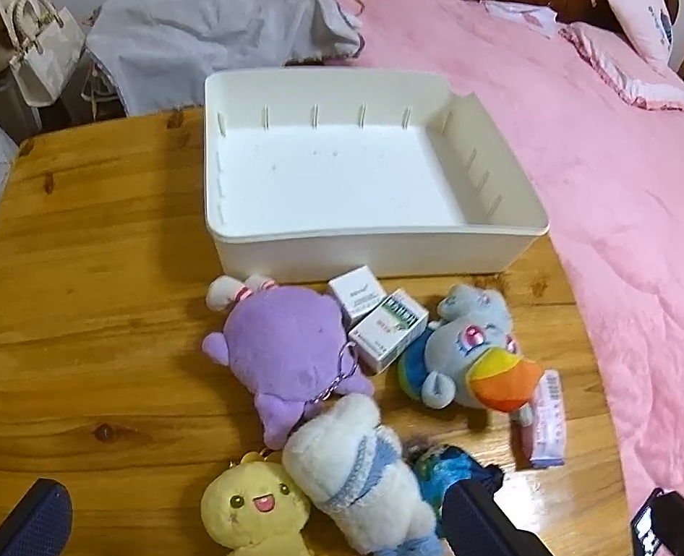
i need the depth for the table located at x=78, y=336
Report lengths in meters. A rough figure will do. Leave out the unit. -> 0.32
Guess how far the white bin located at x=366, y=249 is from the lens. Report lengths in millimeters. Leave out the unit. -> 338
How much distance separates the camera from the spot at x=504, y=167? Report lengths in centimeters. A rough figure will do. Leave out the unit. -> 42
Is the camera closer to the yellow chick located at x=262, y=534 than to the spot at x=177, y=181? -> Yes
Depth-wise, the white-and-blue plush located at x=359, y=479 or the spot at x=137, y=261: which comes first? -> white-and-blue plush located at x=359, y=479
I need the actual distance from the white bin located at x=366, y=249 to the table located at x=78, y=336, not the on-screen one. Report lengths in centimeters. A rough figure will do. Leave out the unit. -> 24
